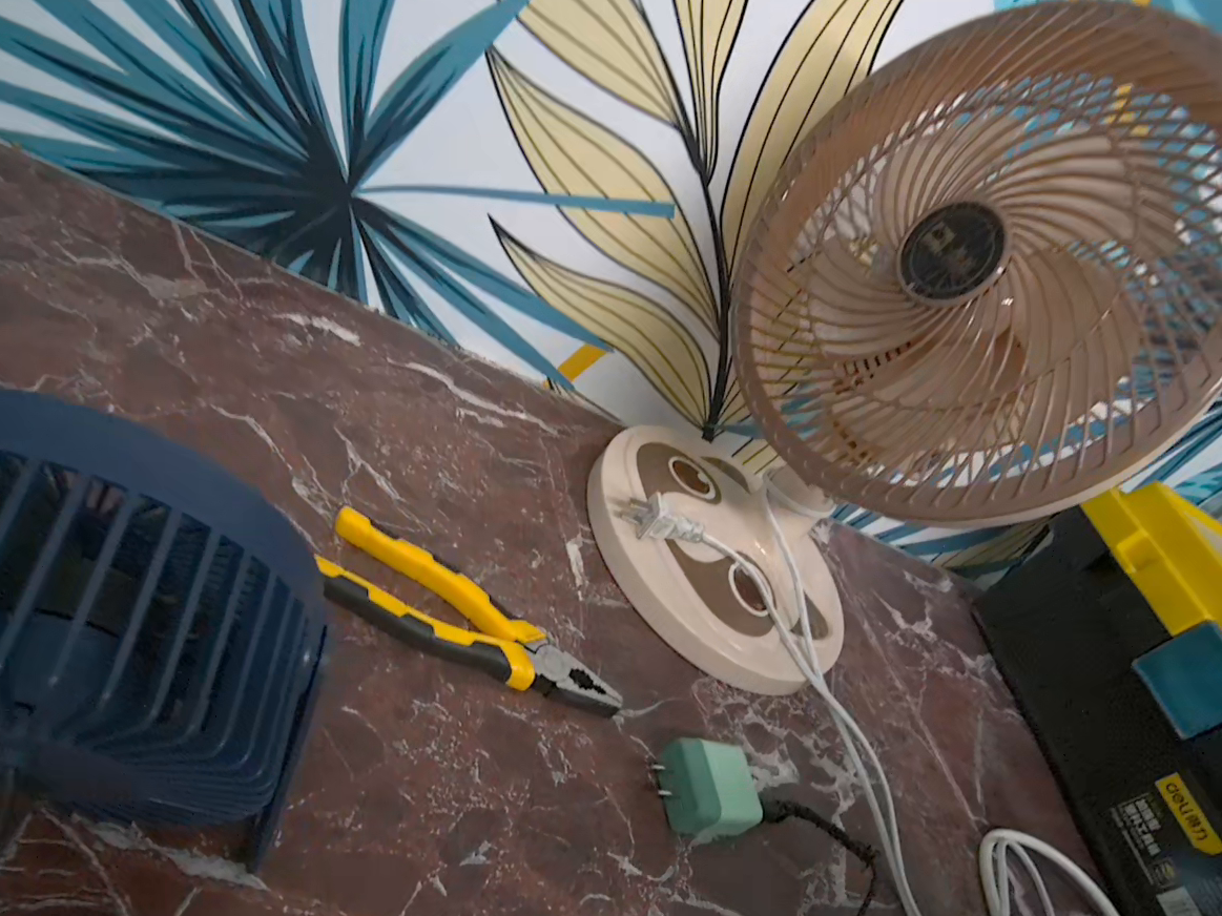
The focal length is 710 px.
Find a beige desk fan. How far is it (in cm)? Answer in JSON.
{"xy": [1014, 256], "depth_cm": 33.0}
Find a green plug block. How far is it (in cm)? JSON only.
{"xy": [706, 777], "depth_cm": 36.1}
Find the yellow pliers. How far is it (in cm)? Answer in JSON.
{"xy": [510, 650], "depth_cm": 35.9}
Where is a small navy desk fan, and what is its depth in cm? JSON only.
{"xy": [20, 598], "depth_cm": 15.1}
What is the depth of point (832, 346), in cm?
38.1
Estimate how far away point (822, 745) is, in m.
0.469
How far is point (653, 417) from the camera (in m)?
0.623
